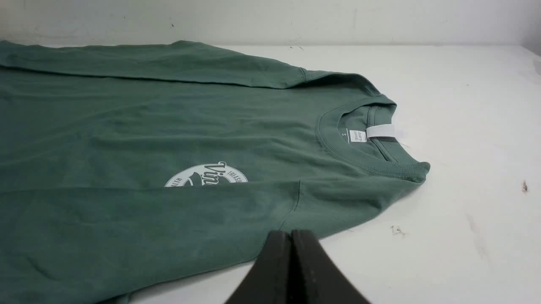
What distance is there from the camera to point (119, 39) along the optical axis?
74.7 centimetres

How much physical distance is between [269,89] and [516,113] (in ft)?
1.125

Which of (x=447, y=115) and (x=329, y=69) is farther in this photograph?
(x=329, y=69)

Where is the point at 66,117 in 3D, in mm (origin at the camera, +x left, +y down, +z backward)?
(262, -51, -476)

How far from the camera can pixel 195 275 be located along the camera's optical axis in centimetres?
29.5

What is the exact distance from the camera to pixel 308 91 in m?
0.566

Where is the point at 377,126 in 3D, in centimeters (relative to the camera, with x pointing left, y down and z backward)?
(-12.4, -4.0, -48.2)

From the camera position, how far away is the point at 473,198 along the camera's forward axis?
373mm

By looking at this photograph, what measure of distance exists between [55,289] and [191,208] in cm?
12.1

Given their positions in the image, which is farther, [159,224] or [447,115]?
[447,115]

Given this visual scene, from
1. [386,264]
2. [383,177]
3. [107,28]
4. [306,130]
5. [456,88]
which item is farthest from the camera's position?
[107,28]

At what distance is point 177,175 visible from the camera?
0.396 m

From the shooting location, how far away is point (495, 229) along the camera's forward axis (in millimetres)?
339

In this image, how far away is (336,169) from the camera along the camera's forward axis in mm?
403

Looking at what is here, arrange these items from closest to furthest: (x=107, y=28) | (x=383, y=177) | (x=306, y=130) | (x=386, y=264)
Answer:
(x=386, y=264), (x=383, y=177), (x=306, y=130), (x=107, y=28)

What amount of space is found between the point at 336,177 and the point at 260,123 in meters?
0.135

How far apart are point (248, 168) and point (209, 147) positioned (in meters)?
0.057

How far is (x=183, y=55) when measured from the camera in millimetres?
632

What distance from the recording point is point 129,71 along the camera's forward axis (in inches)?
23.76

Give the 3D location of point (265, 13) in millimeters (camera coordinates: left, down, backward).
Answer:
(25, -274, -721)

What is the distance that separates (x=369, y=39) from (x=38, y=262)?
66.0 centimetres

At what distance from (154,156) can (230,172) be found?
0.084 meters
